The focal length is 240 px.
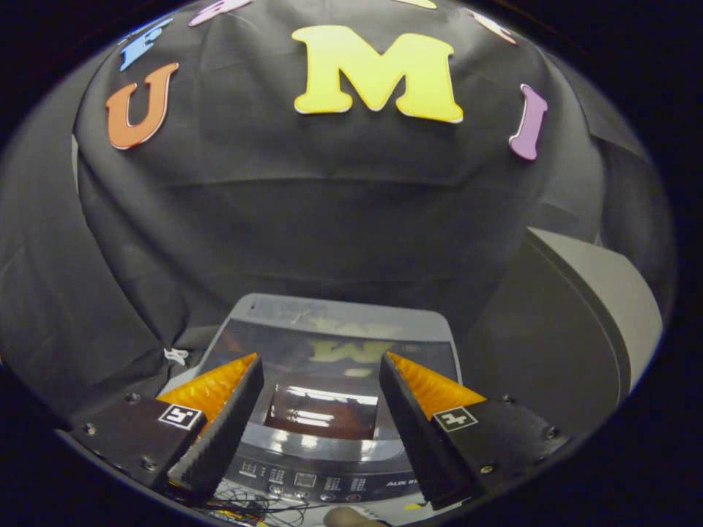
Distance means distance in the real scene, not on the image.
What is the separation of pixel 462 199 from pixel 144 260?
1048 millimetres

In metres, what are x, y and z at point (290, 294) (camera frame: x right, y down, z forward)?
(-0.200, 0.118, 0.753)

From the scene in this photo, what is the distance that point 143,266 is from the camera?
608 mm

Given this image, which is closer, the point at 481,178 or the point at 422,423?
the point at 422,423

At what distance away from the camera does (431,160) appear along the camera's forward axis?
478 millimetres

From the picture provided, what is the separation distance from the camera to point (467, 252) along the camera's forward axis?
664 mm

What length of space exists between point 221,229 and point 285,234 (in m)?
0.186

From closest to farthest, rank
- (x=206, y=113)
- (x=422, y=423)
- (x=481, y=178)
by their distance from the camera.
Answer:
(x=422, y=423) → (x=206, y=113) → (x=481, y=178)

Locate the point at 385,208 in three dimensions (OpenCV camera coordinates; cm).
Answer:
(8.5, -15.2, 56.1)

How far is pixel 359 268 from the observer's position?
68.6 centimetres

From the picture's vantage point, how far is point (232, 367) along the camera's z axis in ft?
0.387

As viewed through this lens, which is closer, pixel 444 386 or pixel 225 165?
pixel 444 386

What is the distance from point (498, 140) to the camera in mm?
429

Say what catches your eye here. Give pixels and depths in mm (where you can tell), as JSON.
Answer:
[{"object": "grey top-loading washing machine", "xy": [321, 454]}, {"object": "black cloth wall", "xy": [321, 219], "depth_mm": 574}, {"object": "control panel", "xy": [307, 483]}, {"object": "reddish window", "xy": [321, 410]}]

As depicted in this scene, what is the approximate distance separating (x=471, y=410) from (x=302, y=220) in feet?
1.854

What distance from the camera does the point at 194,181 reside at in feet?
1.543

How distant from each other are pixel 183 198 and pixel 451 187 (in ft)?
2.321

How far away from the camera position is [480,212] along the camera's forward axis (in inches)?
22.74
